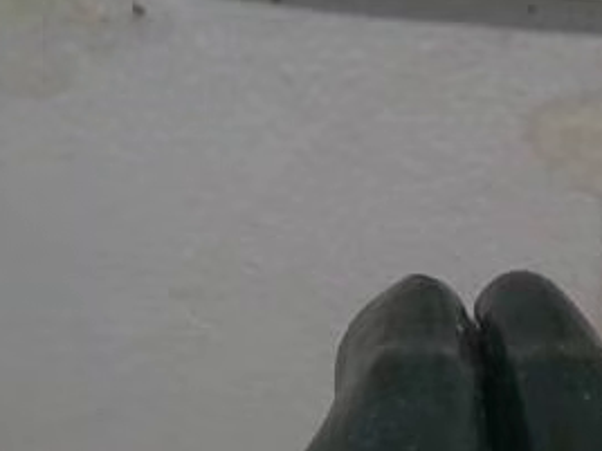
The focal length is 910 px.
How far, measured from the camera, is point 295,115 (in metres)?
0.301

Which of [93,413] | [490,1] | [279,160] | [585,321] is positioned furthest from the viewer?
[93,413]

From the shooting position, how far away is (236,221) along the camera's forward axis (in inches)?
12.93

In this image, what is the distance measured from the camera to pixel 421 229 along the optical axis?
0.298 m

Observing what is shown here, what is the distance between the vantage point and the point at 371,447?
66mm

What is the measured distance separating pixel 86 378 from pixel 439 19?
222 millimetres

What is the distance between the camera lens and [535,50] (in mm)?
258

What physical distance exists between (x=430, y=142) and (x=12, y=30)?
15.9 cm

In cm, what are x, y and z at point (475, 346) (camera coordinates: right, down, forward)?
(1.6, 1.1, 8.3)

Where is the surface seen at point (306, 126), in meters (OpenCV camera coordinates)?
(0.002, -0.032, 0.301)

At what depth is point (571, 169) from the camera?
26.7cm

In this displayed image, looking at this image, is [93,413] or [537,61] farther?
[93,413]

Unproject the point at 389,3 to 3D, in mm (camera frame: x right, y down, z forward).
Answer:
(27, -66, 272)

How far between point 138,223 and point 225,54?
0.080 meters

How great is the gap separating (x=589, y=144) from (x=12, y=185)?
0.224m

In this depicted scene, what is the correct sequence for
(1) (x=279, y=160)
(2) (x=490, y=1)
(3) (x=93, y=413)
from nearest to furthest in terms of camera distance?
(2) (x=490, y=1), (1) (x=279, y=160), (3) (x=93, y=413)

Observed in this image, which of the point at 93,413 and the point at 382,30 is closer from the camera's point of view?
the point at 382,30

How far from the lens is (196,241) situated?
34.0cm

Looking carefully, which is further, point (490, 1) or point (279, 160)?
point (279, 160)

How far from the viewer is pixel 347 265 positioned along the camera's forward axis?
1.037ft

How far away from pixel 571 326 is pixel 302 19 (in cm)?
21.9

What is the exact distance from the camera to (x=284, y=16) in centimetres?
28.9

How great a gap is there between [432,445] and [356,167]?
237 mm
